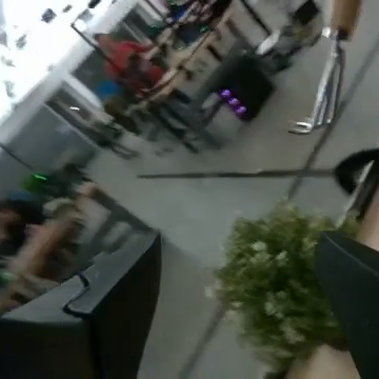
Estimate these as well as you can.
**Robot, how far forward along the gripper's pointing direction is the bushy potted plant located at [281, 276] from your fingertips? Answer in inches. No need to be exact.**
The bushy potted plant located at [281, 276]: 8 inches.

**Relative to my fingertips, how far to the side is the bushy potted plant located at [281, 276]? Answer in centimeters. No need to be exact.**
Roughly 6 centimeters right.

